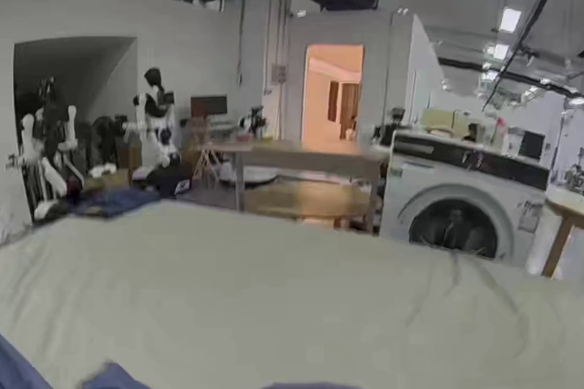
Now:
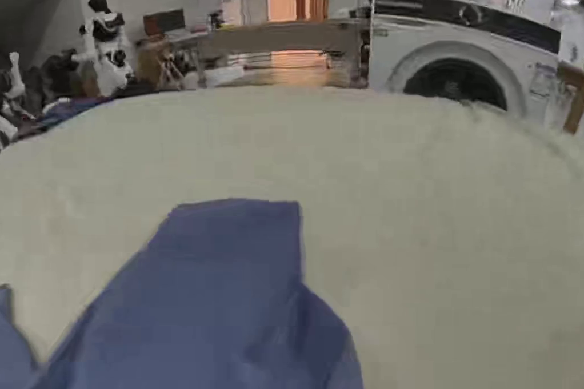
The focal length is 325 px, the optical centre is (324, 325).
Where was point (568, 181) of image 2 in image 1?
[512, 339]
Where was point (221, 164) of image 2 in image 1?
[264, 322]
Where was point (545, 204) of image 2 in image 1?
[481, 366]
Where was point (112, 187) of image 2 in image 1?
[185, 321]
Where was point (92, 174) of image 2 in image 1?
[165, 299]
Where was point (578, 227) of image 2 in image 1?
[501, 384]
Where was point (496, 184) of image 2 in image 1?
[447, 352]
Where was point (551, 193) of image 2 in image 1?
[490, 355]
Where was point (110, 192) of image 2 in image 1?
[185, 326]
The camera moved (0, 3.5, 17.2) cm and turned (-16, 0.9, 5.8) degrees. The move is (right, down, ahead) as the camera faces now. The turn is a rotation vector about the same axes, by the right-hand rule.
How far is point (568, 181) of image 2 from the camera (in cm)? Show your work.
Same point in image 1: (512, 339)
Lens distortion: too large to triangulate
Depth ~ 30.1 cm
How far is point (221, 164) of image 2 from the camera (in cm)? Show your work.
Same point in image 1: (264, 322)
Lens distortion: too large to triangulate
Depth ~ 29.4 cm
